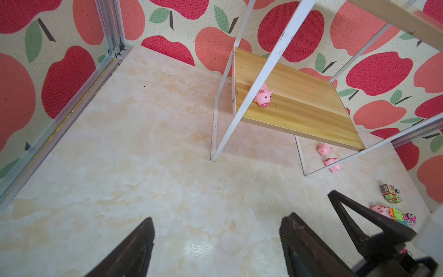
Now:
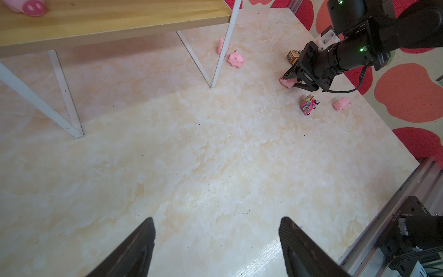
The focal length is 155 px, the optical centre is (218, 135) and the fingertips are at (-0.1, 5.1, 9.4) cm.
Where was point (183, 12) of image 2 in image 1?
[332, 133]
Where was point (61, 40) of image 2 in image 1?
[268, 124]
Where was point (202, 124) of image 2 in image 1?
[290, 202]
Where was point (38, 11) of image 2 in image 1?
[264, 106]
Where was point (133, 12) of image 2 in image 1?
[304, 121]
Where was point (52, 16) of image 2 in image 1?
[266, 109]
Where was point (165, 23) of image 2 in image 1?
[320, 136]
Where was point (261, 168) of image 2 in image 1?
out of view
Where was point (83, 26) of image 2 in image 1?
[279, 121]
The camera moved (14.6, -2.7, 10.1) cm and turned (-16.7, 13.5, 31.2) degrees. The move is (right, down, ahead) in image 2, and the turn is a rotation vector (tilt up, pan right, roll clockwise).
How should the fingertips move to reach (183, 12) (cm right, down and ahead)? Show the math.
Same point in image 1: (332, 133)
Lens distortion: small
With the camera's turn undone = (332, 133) rotated by (16.7, -13.5, -31.2) degrees = (264, 43)
Disparity in x = 264 − 183 = 81 px
Pixels from centre = 264 − 218 = 46 px
Depth = (focal length × move right − pixels from centre × move ahead) / disparity = (155 × 14.6 − 46 × 10.1) / 81 = (2263 − 464.6) / 81 = 1798.4 / 81 = 22.2 cm
Right of the camera ≈ -4.9 cm
Down from the camera ≈ -16.4 cm
Offset = (right, down, depth) − fingertips = (-4.9, -16.4, 22.2) − (-0.1, 5.1, 9.4) = (-4.8, -21.5, 12.8) cm
Would the fingertips close on that exact spot? no
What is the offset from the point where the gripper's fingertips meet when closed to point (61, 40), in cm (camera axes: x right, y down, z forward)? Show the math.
Same point in image 1: (268, 124)
Lens distortion: small
With the camera's turn undone = (268, 124) rotated by (16.7, -13.5, -31.2) degrees = (208, 63)
Disparity in x = 208 − 61 = 147 px
Pixels from centre = 208 − 218 = -10 px
Depth = (focal length × move right − pixels from centre × move ahead) / disparity = (155 × 14.6 − (-10) × 10.1) / 147 = (2263 − (-101)) / 147 = 2364 / 147 = 16.1 cm
Right of the camera ≈ -16.2 cm
Down from the camera ≈ -9.2 cm
Offset = (right, down, depth) − fingertips = (-16.2, -9.2, 16.1) − (-0.1, 5.1, 9.4) = (-16.1, -14.3, 6.7) cm
Would the fingertips close on that exact spot? no
